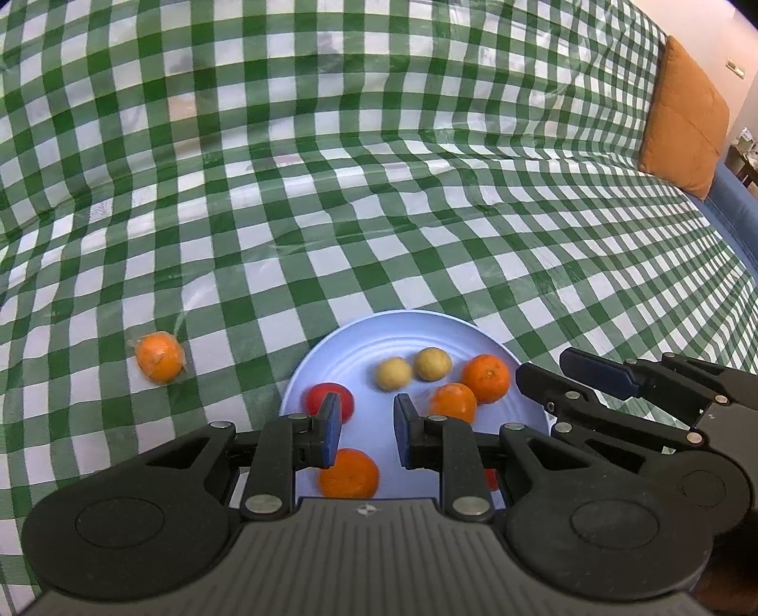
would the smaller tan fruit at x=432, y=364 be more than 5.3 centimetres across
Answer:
no
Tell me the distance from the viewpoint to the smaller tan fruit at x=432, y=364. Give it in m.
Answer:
0.259
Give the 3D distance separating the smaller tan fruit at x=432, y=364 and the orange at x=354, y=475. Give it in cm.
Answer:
10.3
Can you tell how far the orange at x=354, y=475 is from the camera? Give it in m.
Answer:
0.197
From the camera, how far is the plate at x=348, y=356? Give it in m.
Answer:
0.265
